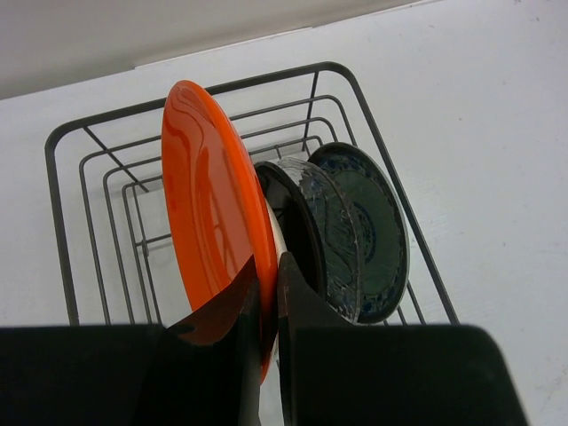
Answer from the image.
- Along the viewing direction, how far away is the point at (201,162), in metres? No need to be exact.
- 0.18 metres
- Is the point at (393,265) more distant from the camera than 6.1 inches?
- yes
